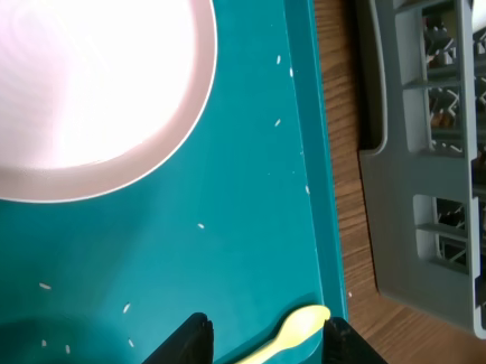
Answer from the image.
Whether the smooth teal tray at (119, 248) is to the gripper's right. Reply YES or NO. NO
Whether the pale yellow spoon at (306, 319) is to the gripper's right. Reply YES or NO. YES
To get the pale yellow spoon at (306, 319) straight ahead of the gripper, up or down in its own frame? down
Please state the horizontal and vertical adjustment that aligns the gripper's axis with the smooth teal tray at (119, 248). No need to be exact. left: 10 centimeters and down: 6 centimeters
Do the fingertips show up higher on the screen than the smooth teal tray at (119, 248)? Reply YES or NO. NO
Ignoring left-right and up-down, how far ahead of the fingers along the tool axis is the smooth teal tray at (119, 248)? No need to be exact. 13 centimeters
